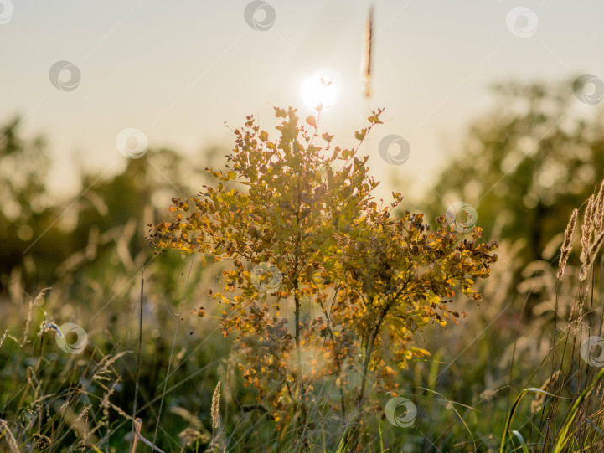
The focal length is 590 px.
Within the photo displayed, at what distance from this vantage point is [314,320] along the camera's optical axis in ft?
8.30

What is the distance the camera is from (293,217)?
238 cm

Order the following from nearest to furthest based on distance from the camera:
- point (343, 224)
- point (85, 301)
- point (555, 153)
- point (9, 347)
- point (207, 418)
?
1. point (343, 224)
2. point (207, 418)
3. point (9, 347)
4. point (85, 301)
5. point (555, 153)

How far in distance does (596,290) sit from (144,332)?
5746 mm

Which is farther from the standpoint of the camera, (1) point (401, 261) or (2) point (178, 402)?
(2) point (178, 402)

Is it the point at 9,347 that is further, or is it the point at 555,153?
the point at 555,153

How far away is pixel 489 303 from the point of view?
7650 mm

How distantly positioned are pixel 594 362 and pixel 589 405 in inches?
7.6

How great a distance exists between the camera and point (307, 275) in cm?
240

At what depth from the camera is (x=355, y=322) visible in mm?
2558

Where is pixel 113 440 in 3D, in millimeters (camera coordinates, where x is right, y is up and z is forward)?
(-1205, -1372, 3793)

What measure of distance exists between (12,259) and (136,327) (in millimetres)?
26084

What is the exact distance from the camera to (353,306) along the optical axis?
2.72 metres

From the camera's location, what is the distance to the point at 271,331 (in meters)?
2.45

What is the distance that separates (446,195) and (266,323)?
26.8m

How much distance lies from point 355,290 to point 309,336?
289 millimetres

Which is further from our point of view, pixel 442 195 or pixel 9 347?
pixel 442 195

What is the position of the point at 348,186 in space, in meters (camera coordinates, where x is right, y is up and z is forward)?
(0.18, 0.16, 2.34)

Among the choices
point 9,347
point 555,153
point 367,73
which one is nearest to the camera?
point 367,73

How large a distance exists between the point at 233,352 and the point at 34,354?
2780 mm

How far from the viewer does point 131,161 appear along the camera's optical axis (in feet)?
116

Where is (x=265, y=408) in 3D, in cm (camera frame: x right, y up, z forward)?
(-18, -88, 286)

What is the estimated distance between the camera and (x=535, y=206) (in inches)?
1025
